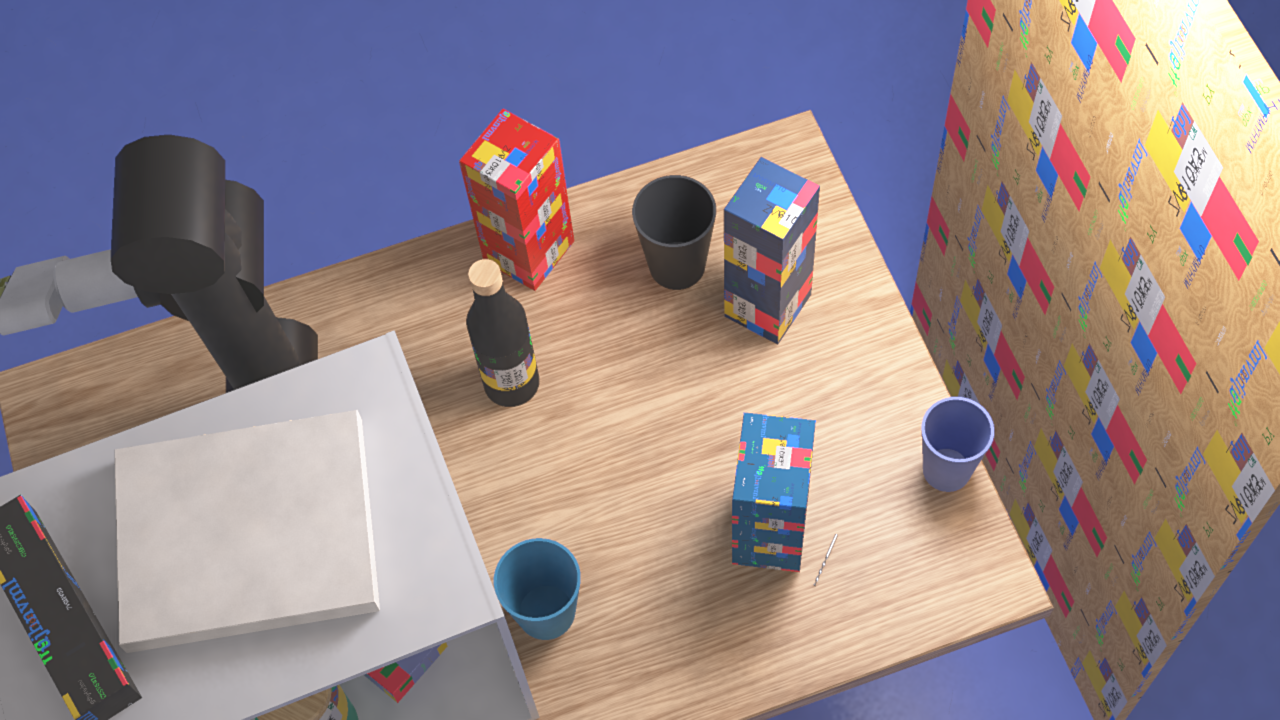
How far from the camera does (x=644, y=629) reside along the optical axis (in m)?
1.751

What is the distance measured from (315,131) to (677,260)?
3.944 feet

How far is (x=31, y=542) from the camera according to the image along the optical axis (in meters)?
1.456

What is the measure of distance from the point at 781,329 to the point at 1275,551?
1003 mm

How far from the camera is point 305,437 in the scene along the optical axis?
150.7 cm

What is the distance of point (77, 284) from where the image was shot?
5.217 ft

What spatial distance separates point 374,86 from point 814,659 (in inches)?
59.87

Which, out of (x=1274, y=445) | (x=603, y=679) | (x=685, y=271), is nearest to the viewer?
(x=1274, y=445)

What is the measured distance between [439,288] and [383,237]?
0.867 meters

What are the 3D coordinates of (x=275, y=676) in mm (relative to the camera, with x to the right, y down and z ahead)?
(-294, 256, 1435)

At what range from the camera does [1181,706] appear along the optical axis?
2385 mm

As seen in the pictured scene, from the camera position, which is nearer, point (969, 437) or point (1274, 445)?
point (1274, 445)

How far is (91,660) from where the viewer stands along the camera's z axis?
140.7 cm

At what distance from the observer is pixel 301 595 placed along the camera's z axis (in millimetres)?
1442

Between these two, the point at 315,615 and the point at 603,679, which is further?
the point at 603,679

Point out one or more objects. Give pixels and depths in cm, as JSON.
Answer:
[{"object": "box", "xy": [769, 249], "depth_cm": 172.6}, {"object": "cup", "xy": [954, 439], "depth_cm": 180.2}]

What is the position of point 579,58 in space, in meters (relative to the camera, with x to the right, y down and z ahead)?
(-0.099, -0.495, 2.919)

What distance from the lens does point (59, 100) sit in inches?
115.31
